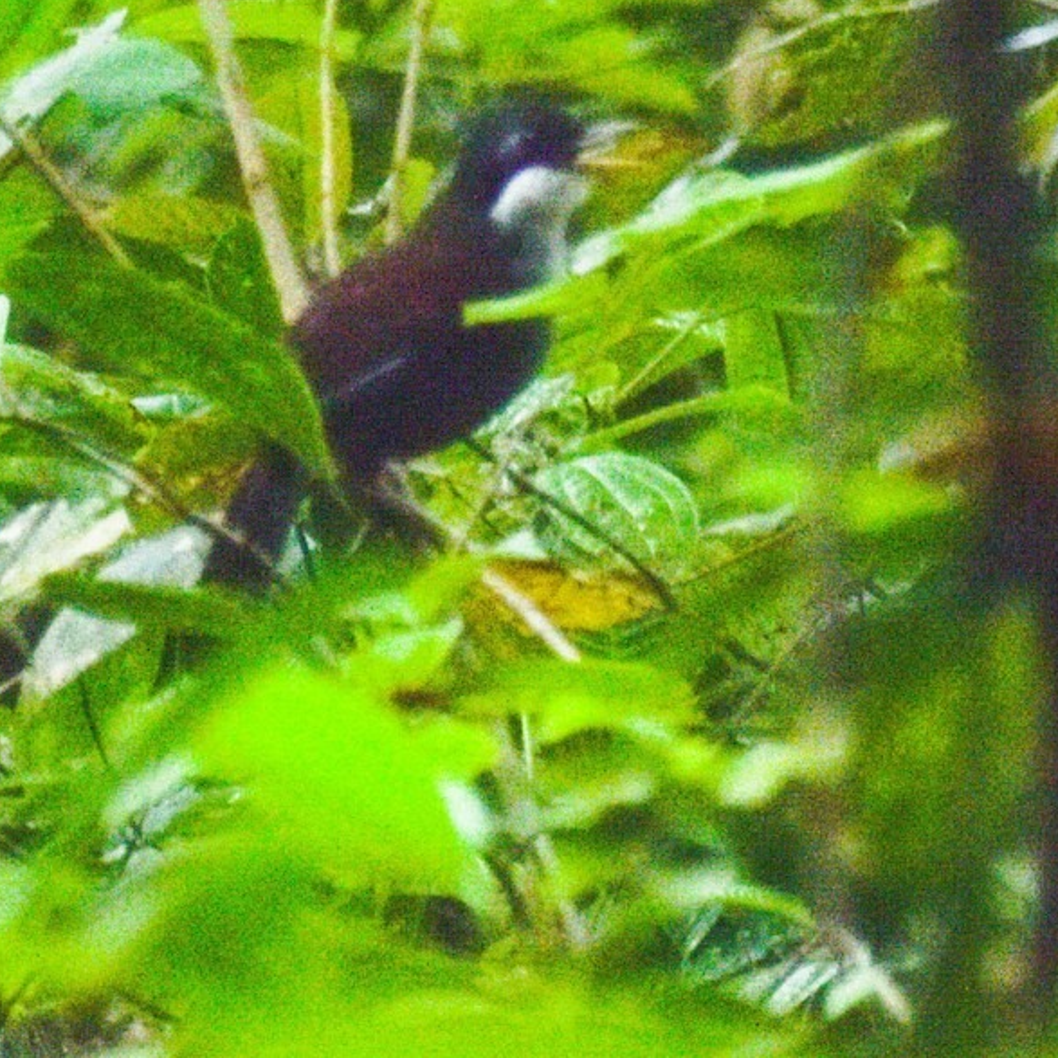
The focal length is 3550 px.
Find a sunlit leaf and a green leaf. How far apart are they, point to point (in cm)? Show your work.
Sunlit leaf: at (172, 339), depth ≈ 92.2 cm
Green leaf: at (725, 213), depth ≈ 92.2 cm
Difference across the image ≈ 14.8 cm
Depth difference = 92.2 - 92.2 = 0.0 cm
Total distance = √(difference across the image² + depth difference²) = √(14.8² + 0.0²) = 14.8 cm
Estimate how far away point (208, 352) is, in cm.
93.1
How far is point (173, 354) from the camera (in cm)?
92.6
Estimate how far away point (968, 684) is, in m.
0.639
